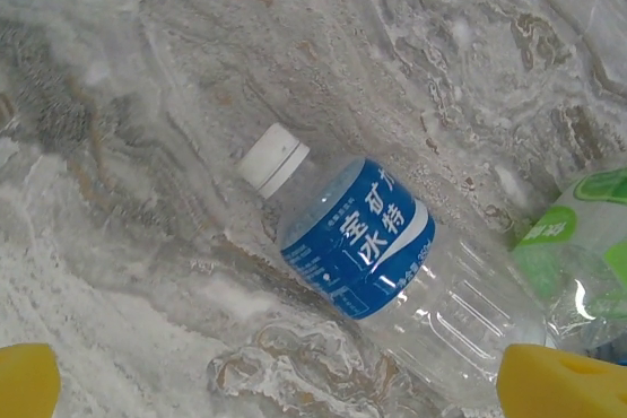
### Were the green-label bottle at (582, 249) and the blue-label bottle at (367, 242) swapped, would the camera then see the green-label bottle at (582, 249) to the right or left of the blue-label bottle at (367, 242)?
left

### Seen from the wrist camera, if a straight sideways move brings the gripper against the green-label bottle at (582, 249), which side of the green-label bottle at (582, 249), right or left, gets touched?
left

